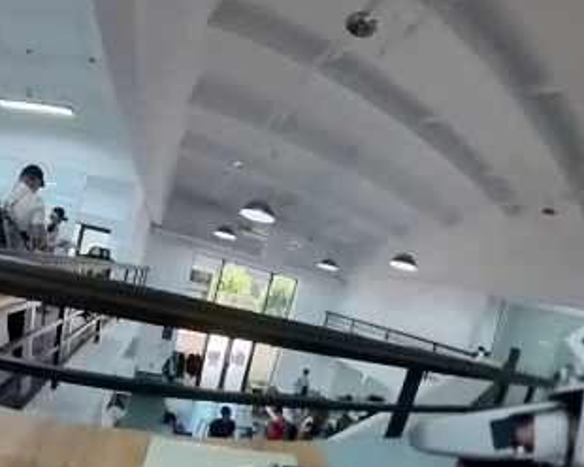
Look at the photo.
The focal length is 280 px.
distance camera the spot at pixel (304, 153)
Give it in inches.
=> Around 197.7 in.
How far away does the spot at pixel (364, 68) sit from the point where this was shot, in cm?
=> Around 316.1 cm.
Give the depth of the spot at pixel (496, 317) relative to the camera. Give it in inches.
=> Around 218.2 in.
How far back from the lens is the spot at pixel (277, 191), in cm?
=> Around 630.0 cm.
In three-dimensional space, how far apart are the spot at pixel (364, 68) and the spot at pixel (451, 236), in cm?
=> Around 407.0 cm.
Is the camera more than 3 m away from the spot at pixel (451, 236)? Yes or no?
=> Yes.
